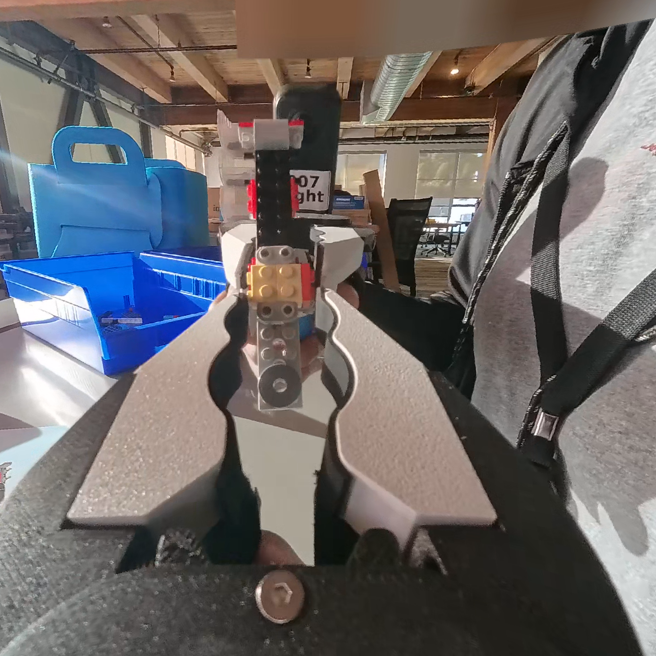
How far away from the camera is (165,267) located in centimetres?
61.3

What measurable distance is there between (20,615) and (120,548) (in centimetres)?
1.4

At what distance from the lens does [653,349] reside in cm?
19.6

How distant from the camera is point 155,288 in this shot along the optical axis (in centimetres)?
63.6

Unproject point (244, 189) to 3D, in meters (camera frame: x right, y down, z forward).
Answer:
(-0.129, -0.205, 0.564)

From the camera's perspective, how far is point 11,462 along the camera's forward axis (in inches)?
9.88

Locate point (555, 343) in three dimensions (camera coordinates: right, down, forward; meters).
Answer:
(0.129, 0.010, 0.245)

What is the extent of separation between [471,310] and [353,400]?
25.4 centimetres

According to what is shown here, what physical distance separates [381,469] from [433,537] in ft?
0.045

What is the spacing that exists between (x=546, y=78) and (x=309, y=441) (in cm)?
32.7

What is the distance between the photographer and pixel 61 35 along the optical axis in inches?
181.16

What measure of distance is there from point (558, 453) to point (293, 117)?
0.857 feet

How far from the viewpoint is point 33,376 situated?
386 mm

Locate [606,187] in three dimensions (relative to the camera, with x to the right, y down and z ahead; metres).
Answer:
(0.148, -0.076, 0.234)

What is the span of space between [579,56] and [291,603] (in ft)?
1.101

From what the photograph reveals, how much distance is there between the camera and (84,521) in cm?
5.7

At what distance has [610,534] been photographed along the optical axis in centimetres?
20.2

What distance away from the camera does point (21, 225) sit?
3.254 m
